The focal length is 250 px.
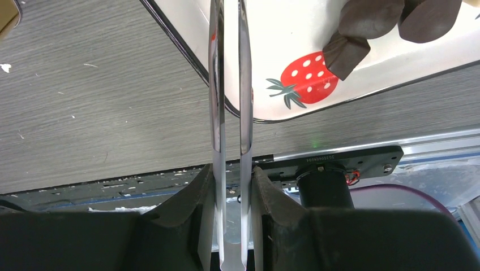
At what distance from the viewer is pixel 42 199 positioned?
0.413 metres

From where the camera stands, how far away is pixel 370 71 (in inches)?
7.42

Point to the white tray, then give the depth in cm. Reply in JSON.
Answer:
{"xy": [284, 40], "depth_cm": 17.1}

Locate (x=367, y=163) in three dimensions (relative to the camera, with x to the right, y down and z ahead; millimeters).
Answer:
(174, 34, 326)

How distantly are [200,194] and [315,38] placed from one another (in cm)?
13.7

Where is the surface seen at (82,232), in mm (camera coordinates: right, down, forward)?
(-20, 13, 32)

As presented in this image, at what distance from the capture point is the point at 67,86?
20.6cm

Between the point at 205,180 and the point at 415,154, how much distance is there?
12.64 inches

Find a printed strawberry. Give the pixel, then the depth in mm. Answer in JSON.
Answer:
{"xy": [306, 76], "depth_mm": 199}

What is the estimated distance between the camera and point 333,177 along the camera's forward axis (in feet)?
0.988

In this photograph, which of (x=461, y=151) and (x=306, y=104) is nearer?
(x=306, y=104)

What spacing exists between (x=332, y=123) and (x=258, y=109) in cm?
9.4

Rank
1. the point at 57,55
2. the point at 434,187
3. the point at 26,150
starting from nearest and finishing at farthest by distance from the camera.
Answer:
the point at 57,55, the point at 26,150, the point at 434,187

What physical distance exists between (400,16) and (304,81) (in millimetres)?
77

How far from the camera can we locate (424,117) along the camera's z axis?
0.257 m

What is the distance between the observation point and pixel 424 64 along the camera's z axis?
0.177 m

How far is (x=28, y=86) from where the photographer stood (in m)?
0.204

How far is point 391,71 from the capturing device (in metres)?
0.185

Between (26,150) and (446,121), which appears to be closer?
(446,121)
